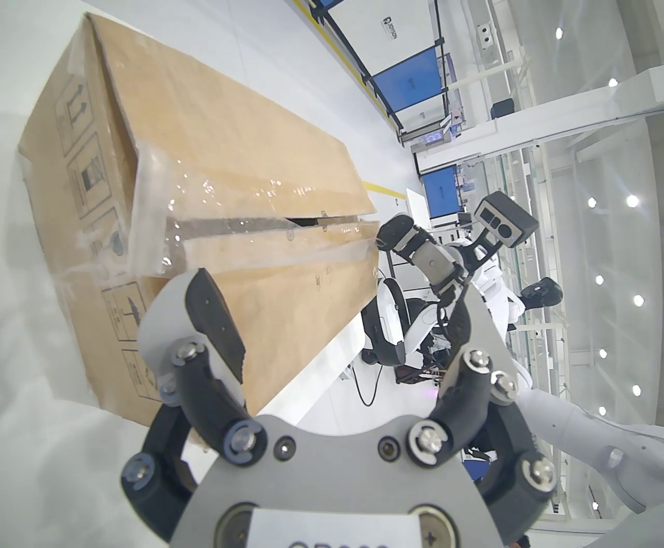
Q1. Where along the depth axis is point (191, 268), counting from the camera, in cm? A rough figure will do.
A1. 13 cm

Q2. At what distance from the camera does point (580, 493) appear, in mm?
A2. 4682 mm

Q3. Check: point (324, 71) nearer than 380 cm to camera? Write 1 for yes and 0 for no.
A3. 1

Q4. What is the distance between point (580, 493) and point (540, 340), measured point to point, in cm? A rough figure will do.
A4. 347 cm

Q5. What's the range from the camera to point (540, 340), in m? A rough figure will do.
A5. 5.49 m

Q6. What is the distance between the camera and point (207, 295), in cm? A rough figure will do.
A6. 10 cm

